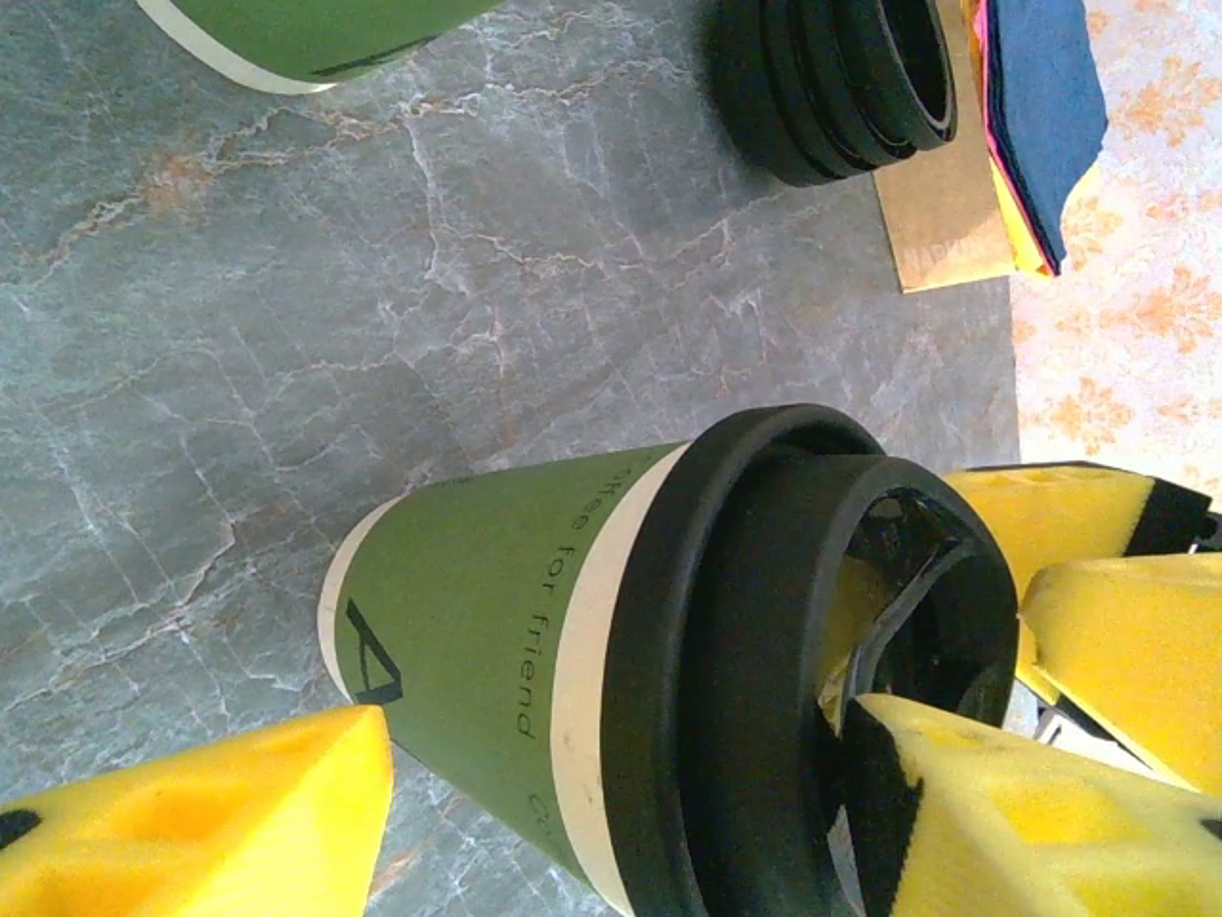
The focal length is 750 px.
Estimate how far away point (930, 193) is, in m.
0.371
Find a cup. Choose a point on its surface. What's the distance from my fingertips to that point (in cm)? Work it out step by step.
Where the fingertips would meet: at (611, 738), depth: about 9.4 cm
Cup: at (625, 644), depth: about 9.1 cm
Forward = object depth - fingertip depth = 9.1 - 9.4 = -0.3 cm
Right of the fingertips: about 0.2 cm
Down from the fingertips: about -1.2 cm
Distance = sqrt(forward^2 + right^2 + down^2) = sqrt((-0.3)^2 + 0.2^2 + (-1.2)^2) = 1.3 cm
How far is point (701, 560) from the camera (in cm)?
9.5
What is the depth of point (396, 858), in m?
0.188
